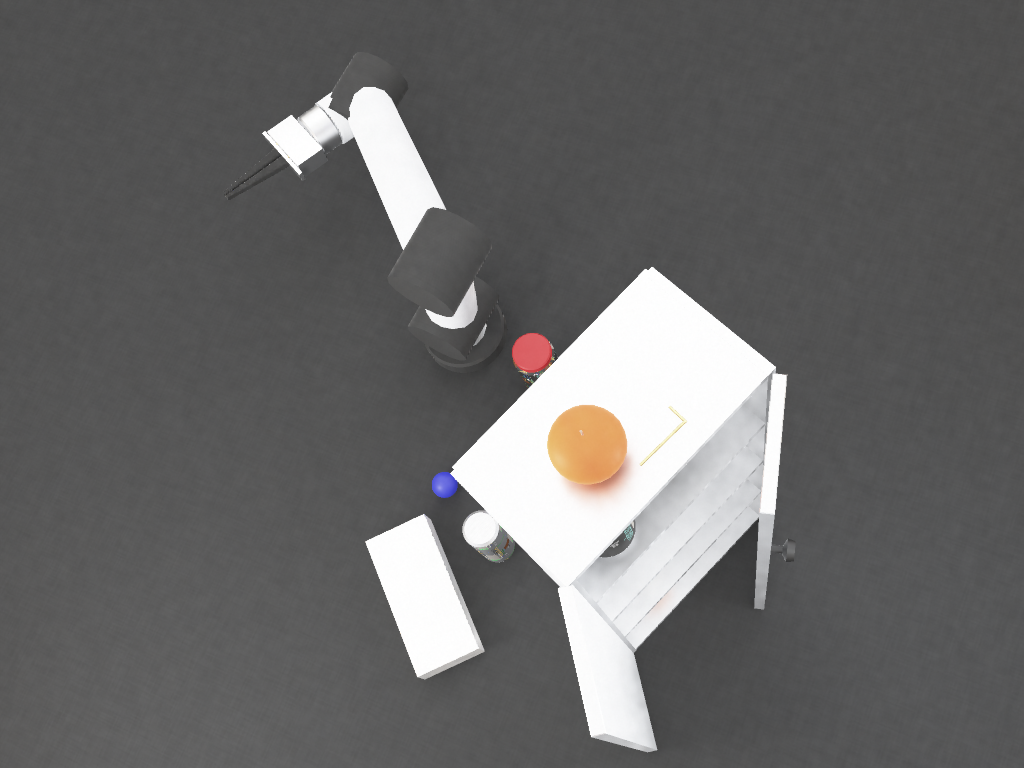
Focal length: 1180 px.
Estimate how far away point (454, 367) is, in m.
1.876
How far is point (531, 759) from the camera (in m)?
1.695
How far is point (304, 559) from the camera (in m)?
1.852
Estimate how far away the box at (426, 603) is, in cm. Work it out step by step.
True size ≈ 22.6 cm
Edges: (395, 527), (452, 666)
Size in the image = √((452 − 395)² + (666 − 527)²) = 150 px
Distance from the camera = focal length × true size ÷ size in the image = 1180 × 22.6 ÷ 150 = 177.8 cm
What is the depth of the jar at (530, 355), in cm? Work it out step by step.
True size ≈ 6.2 cm
Edges: (517, 369), (546, 340)
Size in the image = √((546 − 517)² + (369 − 340)²) = 41 px
Distance from the camera = focal length × true size ÷ size in the image = 1180 × 6.2 ÷ 41 = 178.4 cm
